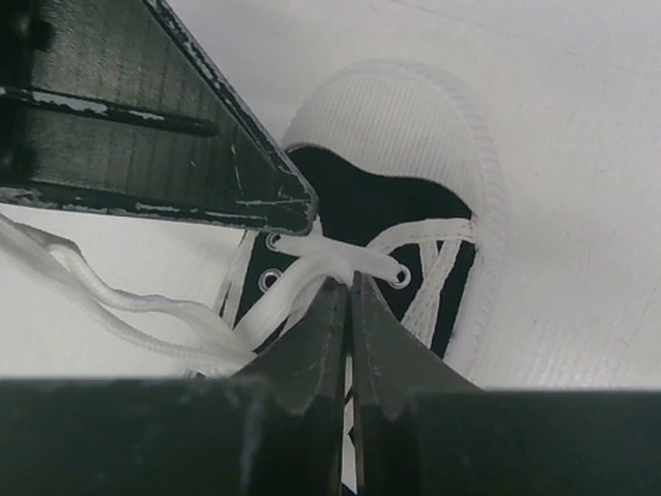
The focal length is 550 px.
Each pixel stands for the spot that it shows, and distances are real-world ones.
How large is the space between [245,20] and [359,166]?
120mm

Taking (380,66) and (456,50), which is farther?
(456,50)

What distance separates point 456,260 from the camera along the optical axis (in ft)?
0.599

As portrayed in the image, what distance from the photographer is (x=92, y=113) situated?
0.129 m

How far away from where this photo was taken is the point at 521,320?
0.690 ft

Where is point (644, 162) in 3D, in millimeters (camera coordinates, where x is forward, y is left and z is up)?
(207, -124, 34)

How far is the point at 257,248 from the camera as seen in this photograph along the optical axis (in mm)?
189

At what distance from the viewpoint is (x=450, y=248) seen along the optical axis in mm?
182

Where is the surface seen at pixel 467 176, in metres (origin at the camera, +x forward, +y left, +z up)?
(0.189, -0.048, 0.025)

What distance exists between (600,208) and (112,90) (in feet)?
0.586

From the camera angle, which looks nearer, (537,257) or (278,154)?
(278,154)

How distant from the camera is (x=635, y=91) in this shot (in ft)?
0.698

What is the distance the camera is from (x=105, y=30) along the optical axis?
12.6 centimetres

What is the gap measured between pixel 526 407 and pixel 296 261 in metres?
0.147

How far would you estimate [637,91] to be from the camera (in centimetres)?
21.2

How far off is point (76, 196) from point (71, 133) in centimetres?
1.5

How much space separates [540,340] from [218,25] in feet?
0.688

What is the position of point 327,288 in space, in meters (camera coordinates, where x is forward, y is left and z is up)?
(0.131, 0.001, -0.010)

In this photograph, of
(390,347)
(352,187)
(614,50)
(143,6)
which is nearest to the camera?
(390,347)

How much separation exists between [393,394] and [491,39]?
0.205m

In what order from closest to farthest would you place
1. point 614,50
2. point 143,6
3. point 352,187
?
point 143,6
point 352,187
point 614,50

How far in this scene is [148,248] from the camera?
0.848ft

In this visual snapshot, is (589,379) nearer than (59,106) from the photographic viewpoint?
No
